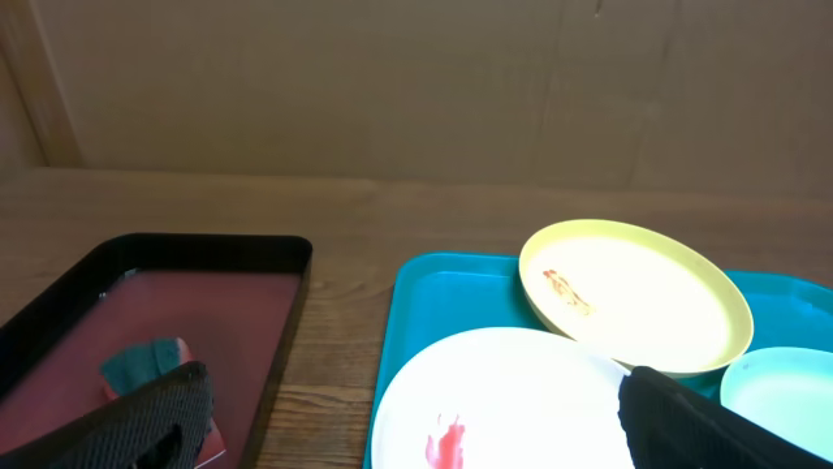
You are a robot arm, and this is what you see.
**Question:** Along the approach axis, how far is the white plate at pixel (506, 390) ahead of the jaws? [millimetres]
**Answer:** 143

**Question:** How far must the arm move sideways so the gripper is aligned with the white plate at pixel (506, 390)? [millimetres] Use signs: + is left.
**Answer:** -62

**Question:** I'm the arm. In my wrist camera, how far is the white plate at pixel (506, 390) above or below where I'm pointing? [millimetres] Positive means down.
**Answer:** 150

